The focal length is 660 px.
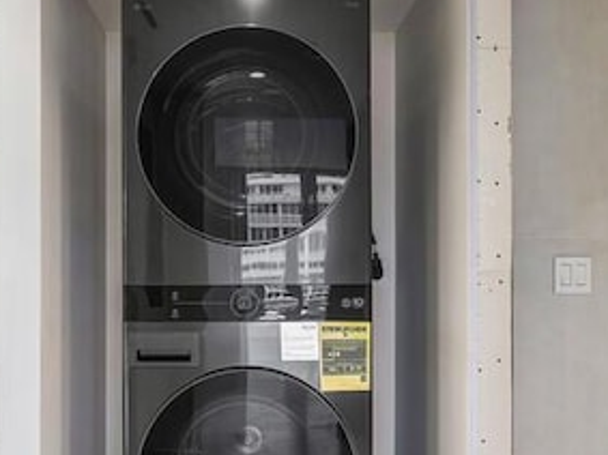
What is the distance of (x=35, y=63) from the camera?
194 centimetres

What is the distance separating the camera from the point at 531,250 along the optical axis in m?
2.38

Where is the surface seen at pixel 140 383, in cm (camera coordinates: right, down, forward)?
(-48, 46, 187)

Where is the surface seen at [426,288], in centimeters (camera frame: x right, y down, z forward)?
(45, 24, 251)

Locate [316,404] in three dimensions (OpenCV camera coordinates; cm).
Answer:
(3, 52, 189)

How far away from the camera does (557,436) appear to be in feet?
7.64

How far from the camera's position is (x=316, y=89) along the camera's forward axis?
1.99 metres

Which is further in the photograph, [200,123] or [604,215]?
[604,215]

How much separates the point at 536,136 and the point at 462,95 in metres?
0.43

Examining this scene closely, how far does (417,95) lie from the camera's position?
8.76ft

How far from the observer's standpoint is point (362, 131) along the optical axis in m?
1.98

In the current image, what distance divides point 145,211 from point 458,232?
3.18ft

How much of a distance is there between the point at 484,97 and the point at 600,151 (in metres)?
0.63

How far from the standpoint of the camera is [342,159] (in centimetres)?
196

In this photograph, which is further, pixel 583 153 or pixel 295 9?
pixel 583 153

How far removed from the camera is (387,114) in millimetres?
3100

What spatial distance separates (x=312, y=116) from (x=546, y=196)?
936mm

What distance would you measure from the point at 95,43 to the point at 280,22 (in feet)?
3.45

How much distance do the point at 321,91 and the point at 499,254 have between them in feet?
2.33

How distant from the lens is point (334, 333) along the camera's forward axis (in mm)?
1911
